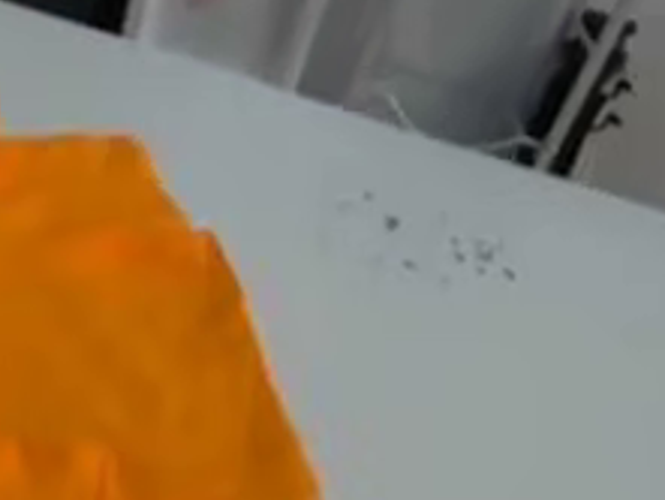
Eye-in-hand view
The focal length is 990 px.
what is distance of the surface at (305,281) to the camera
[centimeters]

In camera coordinates, the surface at (305,281) has a depth of 50.4 centimetres.

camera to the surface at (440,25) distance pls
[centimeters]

Seen from the camera, the surface at (440,25) lies at a depth of 203.0 centimetres.

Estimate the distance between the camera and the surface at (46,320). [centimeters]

The depth of the surface at (46,320) is 40.2 centimetres.

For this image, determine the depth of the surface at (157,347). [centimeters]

The z-distance from the camera to the surface at (157,347) is 41.2 centimetres.

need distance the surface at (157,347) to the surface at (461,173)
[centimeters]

The segment joining the surface at (157,347) and the surface at (461,173) has a length of 33.1 centimetres.

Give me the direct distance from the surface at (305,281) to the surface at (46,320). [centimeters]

The Euclidean distance from the surface at (305,281) to the surface at (46,320) measures 14.7 centimetres.

